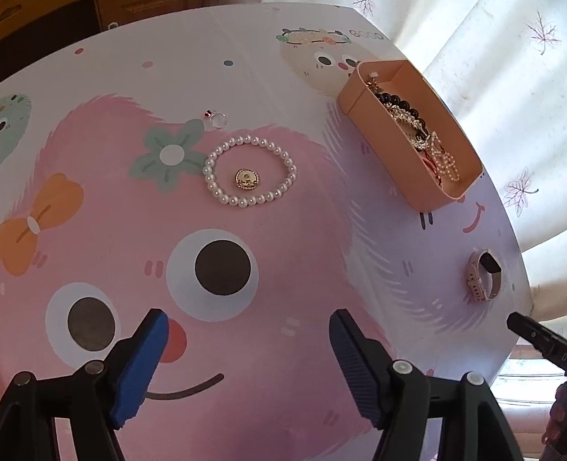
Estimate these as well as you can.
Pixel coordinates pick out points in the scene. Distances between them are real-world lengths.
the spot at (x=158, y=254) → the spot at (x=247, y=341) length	3.7 in.
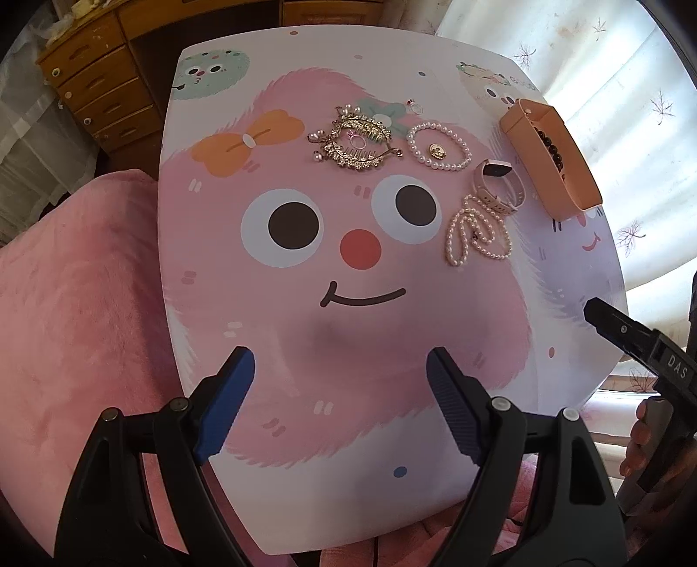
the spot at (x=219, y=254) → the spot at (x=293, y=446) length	6.7 in.
